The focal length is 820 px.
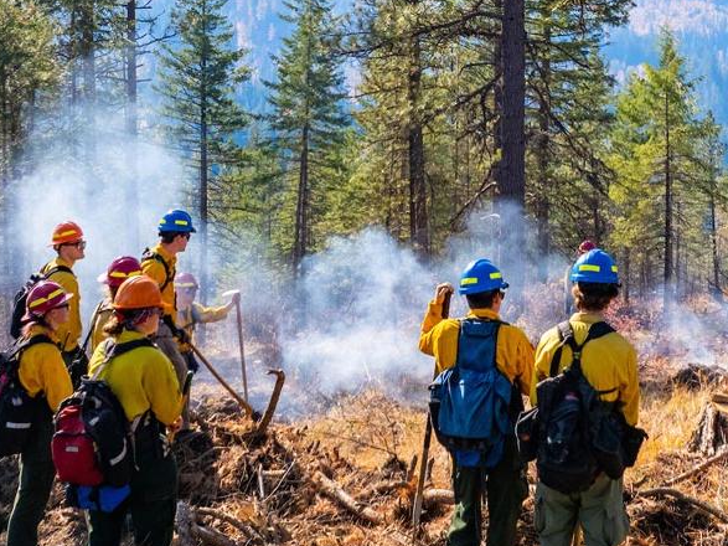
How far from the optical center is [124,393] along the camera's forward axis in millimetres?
4147

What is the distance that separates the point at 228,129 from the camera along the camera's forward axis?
30542 millimetres

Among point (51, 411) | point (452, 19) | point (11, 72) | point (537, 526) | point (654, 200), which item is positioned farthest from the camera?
point (654, 200)

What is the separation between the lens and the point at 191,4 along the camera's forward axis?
2960cm

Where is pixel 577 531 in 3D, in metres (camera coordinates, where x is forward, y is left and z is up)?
(4.00, -1.08, -1.30)

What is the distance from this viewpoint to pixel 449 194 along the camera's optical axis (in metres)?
26.8

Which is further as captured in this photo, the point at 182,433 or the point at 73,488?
the point at 182,433

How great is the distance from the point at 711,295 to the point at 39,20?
63.8 feet

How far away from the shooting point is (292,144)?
3161 cm

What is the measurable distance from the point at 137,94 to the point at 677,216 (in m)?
19.2

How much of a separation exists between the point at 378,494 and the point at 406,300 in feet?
35.3

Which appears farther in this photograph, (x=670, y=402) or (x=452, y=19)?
(x=452, y=19)

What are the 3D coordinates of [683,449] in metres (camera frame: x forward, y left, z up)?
(5.84, -2.39, -1.32)

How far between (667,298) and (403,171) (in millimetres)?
10445

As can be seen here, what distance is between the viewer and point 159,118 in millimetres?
33968

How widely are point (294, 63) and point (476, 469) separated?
91.9 ft

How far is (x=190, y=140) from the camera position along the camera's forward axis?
101ft

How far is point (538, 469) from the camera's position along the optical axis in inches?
144

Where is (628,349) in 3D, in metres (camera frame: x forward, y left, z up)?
(3.74, -1.25, -0.36)

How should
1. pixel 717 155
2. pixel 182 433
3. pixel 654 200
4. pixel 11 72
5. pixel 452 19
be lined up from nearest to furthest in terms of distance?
1. pixel 182 433
2. pixel 452 19
3. pixel 11 72
4. pixel 654 200
5. pixel 717 155

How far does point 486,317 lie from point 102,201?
23688 mm

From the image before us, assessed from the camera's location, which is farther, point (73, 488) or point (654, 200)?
point (654, 200)

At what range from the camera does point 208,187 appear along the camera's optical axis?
31.2 m
